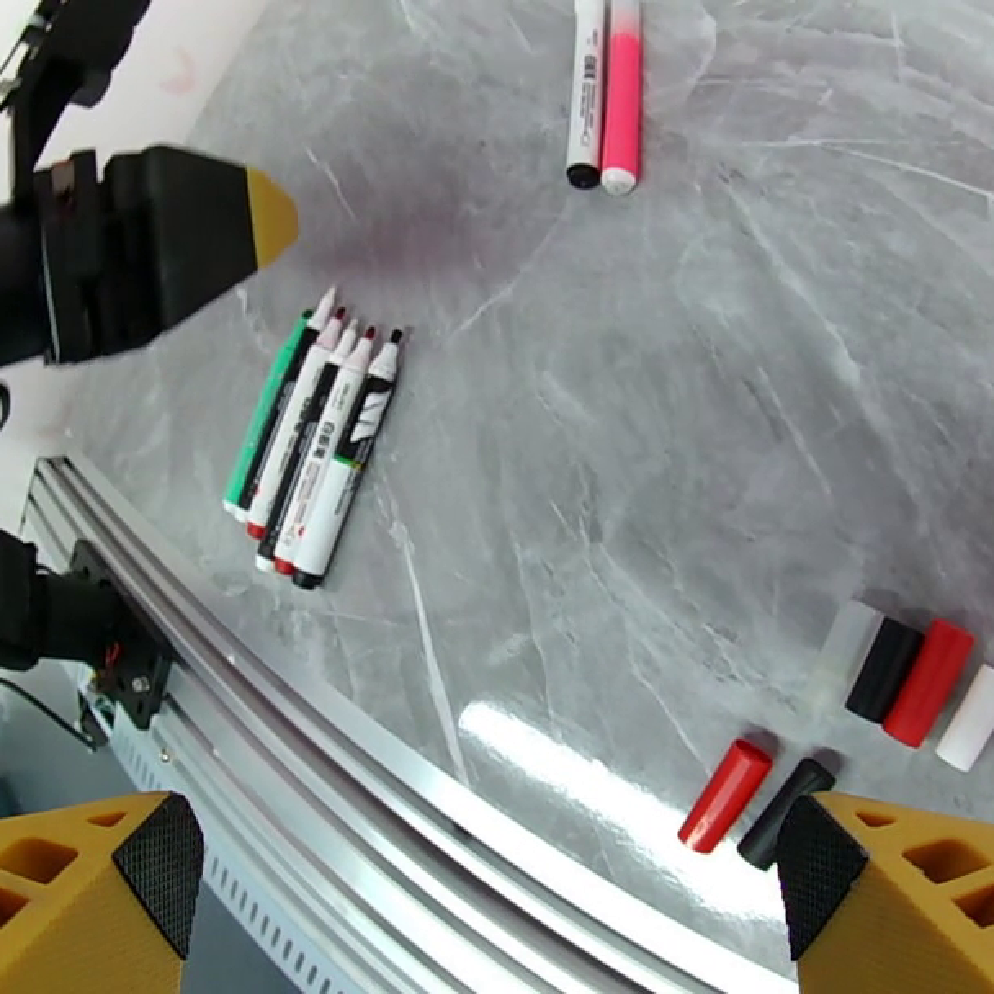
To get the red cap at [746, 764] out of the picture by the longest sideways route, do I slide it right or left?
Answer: left
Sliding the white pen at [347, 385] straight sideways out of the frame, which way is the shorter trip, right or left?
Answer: left
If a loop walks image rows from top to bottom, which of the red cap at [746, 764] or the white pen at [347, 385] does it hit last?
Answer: the red cap
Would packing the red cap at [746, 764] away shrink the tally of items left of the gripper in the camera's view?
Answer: no
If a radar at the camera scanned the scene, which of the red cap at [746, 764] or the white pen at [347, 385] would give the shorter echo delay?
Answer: the red cap
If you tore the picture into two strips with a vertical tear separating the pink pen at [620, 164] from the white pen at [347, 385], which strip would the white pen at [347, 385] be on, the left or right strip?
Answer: left
